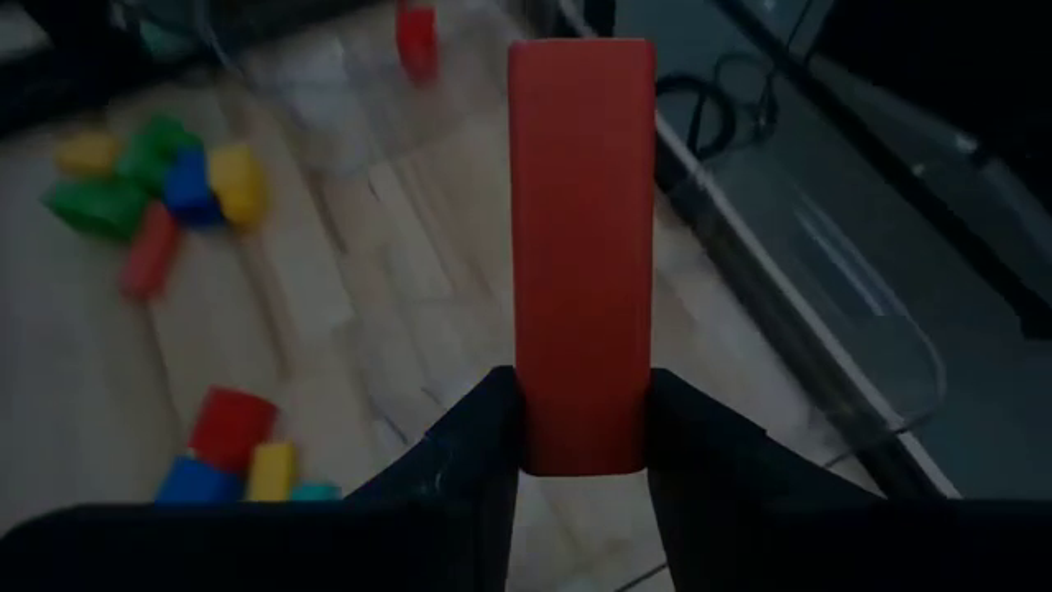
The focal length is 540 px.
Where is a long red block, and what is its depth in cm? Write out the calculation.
Pixel: (579, 81)
Edges: (581, 41), (581, 474)
Size in the image = 474 - 41 = 433 px
Real size ~ 7.6 cm
Distance from the camera = focal length * real size / size in the image = 540 * 7.6 / 433 = 9.5 cm
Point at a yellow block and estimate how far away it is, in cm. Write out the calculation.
Pixel: (272, 477)
Edges: (250, 471), (295, 471)
Size in the image = 295 - 250 = 45 px
Real size ~ 2.6 cm
Distance from the camera = focal length * real size / size in the image = 540 * 2.6 / 45 = 31.2 cm
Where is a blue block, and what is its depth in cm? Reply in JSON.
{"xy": [199, 484], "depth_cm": 30.8}
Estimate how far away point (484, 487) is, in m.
0.07
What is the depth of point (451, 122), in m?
0.45
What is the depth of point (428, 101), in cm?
46.0
